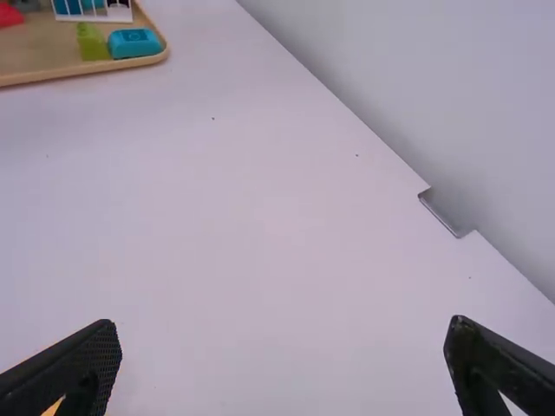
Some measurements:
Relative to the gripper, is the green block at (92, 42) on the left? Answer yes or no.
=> yes
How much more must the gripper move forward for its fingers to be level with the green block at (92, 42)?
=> 15.0 inches
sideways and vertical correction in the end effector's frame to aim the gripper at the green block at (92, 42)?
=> left by 8.9 inches, up by 3.1 inches
